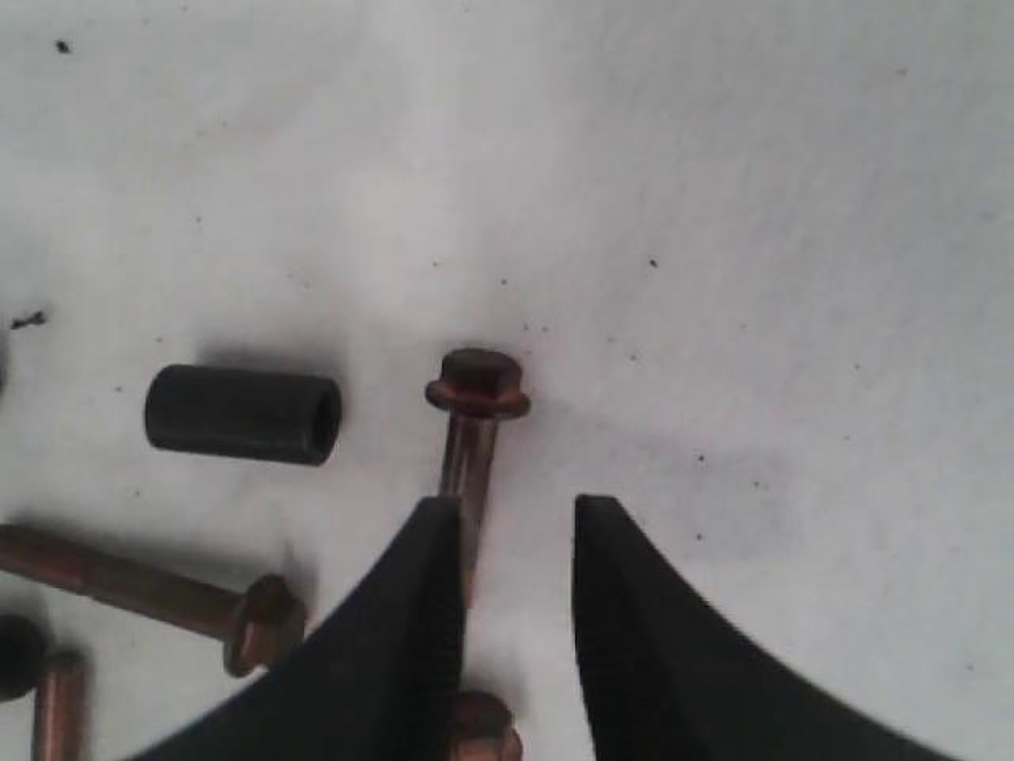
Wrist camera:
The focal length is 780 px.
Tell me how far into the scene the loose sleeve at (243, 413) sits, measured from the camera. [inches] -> Roughly 6.0in.
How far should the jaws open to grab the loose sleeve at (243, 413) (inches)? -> My estimate is 0.7in.
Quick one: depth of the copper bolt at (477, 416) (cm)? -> 15.2cm, roughly.
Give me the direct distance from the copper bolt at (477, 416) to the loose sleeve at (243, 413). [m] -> The distance is about 0.045m.
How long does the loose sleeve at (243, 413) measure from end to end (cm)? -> 3.7cm.
